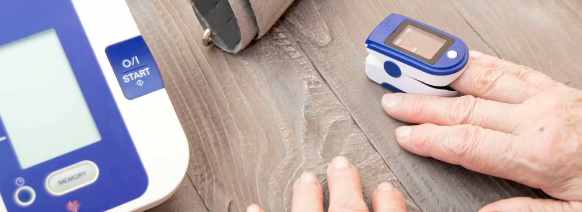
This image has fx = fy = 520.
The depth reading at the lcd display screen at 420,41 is 11 inches.
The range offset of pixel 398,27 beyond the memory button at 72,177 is 2 inches.
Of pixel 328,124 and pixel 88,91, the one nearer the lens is pixel 88,91.
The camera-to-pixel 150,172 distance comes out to 9 inches.
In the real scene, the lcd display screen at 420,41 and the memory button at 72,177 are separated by 7 inches, point to point.
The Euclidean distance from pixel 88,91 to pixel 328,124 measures 5 inches.
